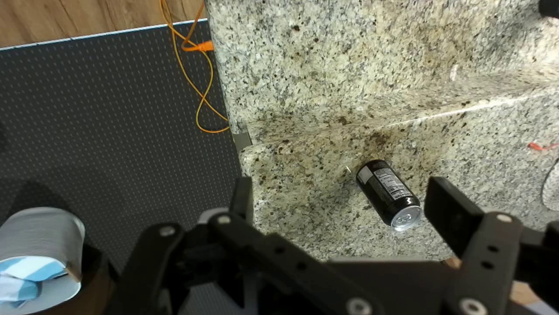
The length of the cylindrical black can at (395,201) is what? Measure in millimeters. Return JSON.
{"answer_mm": 126}
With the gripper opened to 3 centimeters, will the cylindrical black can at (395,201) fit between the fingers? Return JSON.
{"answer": false}
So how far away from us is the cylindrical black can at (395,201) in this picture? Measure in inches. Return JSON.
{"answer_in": 19.5}
